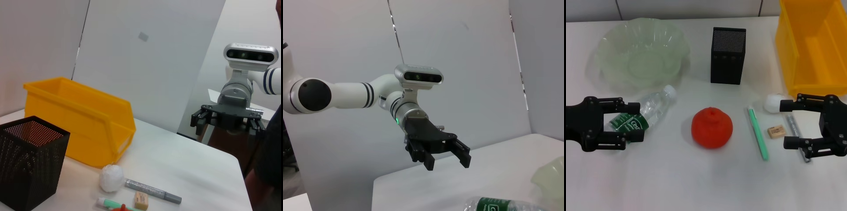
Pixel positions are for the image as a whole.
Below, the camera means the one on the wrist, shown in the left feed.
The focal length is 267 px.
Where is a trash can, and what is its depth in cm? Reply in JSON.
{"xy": [79, 118], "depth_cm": 51.0}
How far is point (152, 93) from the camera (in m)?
0.90
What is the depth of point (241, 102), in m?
0.52
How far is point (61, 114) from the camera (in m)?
0.53
